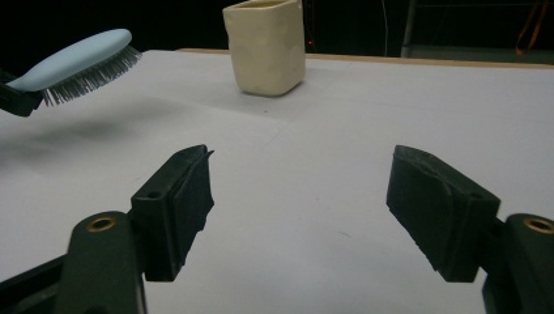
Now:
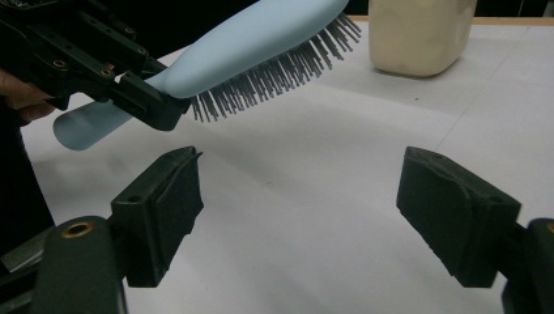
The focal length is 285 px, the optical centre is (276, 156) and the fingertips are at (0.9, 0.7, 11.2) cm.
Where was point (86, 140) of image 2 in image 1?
out of view
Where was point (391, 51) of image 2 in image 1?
[248, 77]
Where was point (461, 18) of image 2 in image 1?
[292, 53]
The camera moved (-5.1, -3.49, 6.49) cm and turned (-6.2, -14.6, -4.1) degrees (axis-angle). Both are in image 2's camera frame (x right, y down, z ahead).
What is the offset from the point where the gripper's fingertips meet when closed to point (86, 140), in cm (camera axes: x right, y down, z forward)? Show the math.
In image 1: out of view, so can't triangulate
Estimated depth ≈ 20.3 cm
Right of the camera = (x - centre x) · depth / focal length = (86 - 276) · 20.3 / 285 = -13.5 cm
Down from the camera = (y - centre y) · depth / focal length = (140 - 156) · 20.3 / 285 = -1.1 cm
From the fingertips = (right, down, depth) - fingertips = (-13.5, -1.1, 20.3) - (0.9, 0.7, 11.2) = (-14.4, -1.8, 9.1) cm
Between the fingers? no
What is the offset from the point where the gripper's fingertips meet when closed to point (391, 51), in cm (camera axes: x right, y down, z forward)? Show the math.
In image 1: (248, 77)
Lens distortion: small
With the camera's turn undone = (248, 77) rotated by (6.2, 14.6, 4.1) degrees = (329, 42)
Disparity in x = 329 - 391 = -62 px
Pixels from centre = 329 - 276 = 53 px
Depth = (focal length · move right - pixels from centre · move ahead) / disparity = (285 · (-5.1) - 53 · 6.49) / (-62) = (-1453.5 - 343.97) / (-62) = -1797.47 / (-62) = 29.0 cm
Right of the camera = (x - centre x) · depth / focal length = (391 - 276) · 29.0 / 285 = 11.7 cm
Down from the camera = (y - centre y) · depth / focal length = (51 - 156) · 29.0 / 285 = -10.7 cm
From the fingertips = (right, down, depth) - fingertips = (11.7, -10.7, 29.0) - (0.9, 0.7, 11.2) = (10.8, -11.4, 17.8) cm
Between the fingers? no
